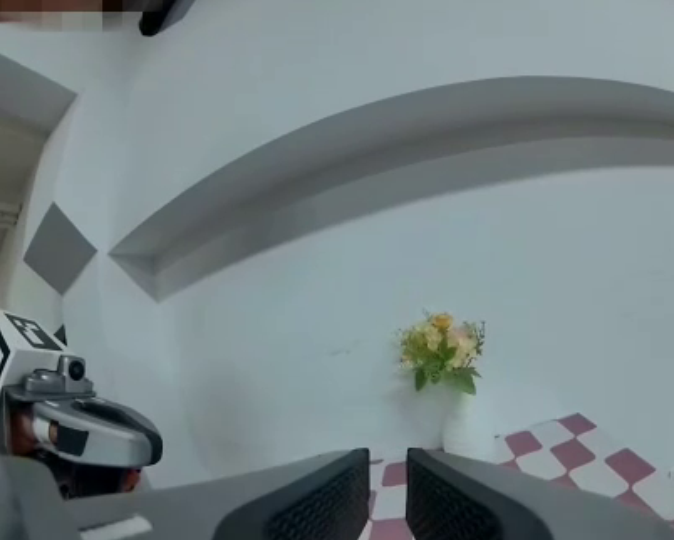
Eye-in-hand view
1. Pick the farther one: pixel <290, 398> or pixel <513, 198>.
Pixel <290, 398>.
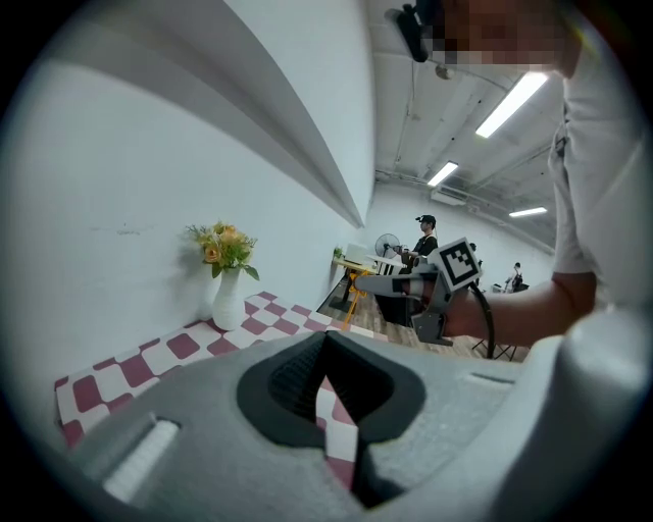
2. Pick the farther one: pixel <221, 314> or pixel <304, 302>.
Pixel <304, 302>.
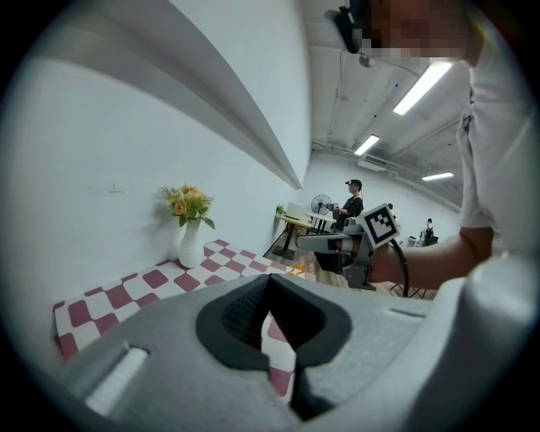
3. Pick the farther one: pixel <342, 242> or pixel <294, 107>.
Pixel <294, 107>.
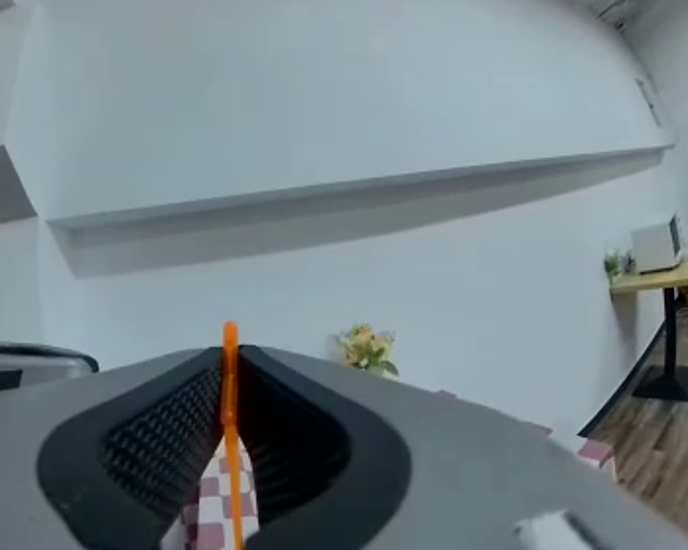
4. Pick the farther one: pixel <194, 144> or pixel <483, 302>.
Pixel <483, 302>.
